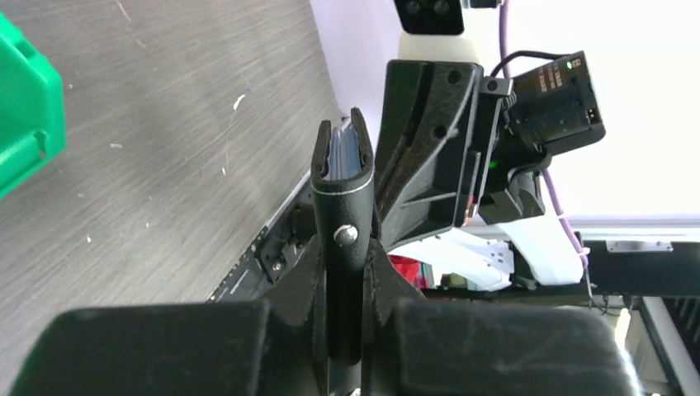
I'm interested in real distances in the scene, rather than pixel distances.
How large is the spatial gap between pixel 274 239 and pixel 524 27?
0.50 m

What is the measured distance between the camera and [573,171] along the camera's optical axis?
668 millimetres

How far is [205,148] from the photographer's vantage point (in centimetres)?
37.5

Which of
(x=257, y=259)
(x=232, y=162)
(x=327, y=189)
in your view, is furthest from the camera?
(x=257, y=259)

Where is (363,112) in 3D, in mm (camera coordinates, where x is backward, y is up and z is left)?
(-717, 177, -28)

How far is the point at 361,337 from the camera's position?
0.151 feet

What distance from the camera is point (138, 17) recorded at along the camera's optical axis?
0.30 metres

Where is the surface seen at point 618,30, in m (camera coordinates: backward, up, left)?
(-0.523, 0.252, -0.399)

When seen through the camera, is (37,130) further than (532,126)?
No

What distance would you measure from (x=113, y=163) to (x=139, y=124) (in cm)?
4.3

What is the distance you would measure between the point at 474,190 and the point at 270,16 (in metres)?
0.41

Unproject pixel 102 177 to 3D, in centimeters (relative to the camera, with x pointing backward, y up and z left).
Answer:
(-27.4, 1.8, 19.2)

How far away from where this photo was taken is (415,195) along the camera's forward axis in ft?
0.67

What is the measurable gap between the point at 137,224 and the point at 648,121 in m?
0.74

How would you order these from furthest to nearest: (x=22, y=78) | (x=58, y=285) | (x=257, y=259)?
(x=257, y=259) > (x=58, y=285) > (x=22, y=78)

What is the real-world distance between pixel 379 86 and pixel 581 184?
16.98 inches

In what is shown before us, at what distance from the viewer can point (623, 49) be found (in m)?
0.53

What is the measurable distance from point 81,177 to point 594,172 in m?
0.77

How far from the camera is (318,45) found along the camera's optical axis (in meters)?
0.62

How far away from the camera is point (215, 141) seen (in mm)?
389

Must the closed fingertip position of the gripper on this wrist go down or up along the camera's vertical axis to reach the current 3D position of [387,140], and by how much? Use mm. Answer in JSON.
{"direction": "up", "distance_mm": 52}

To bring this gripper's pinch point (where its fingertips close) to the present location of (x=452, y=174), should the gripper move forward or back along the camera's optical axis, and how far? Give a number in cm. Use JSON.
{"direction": "forward", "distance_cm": 6.7}

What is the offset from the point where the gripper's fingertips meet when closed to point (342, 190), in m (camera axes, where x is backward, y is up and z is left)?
(0.062, 0.020, -0.001)

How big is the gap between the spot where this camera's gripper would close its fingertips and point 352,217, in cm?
5.8

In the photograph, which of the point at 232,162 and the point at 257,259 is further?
the point at 257,259

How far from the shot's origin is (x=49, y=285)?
239mm

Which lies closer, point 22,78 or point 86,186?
point 22,78
